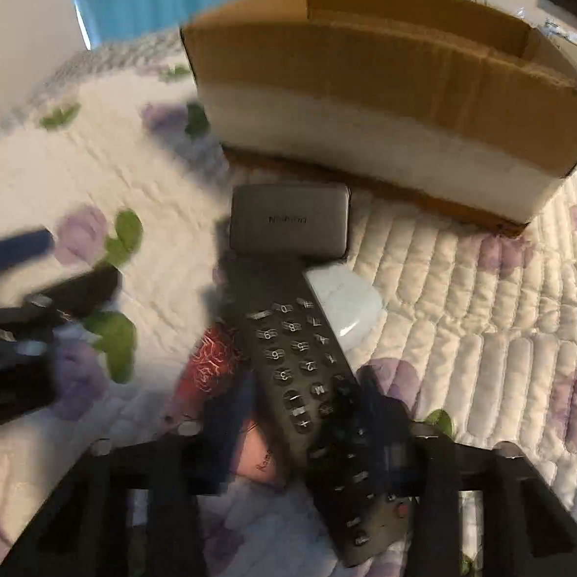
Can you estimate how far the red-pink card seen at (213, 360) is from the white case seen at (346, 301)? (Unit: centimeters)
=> approx 7.1 centimeters
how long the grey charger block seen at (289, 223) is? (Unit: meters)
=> Around 0.062 meters long.
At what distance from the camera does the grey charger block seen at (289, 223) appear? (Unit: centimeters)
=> 15.2 centimeters.
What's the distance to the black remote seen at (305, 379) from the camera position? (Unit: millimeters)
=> Approximately 121 millimeters.
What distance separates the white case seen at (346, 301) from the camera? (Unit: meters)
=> Roughly 0.152 meters.
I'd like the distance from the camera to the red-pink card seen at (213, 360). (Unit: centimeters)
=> Around 13.6 centimeters.
